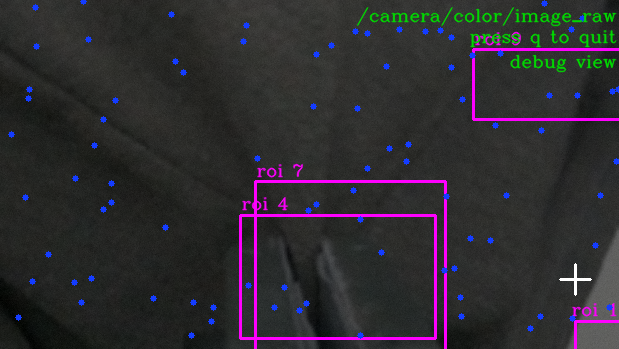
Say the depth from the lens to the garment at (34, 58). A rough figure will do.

4 in

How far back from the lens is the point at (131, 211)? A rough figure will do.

4 in

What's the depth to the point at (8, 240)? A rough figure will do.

4 in

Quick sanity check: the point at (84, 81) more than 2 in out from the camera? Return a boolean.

true

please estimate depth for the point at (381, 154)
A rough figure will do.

5 in

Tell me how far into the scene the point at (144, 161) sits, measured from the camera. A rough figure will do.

4 in

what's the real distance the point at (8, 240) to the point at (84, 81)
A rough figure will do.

1 in

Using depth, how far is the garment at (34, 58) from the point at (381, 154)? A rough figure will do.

2 in

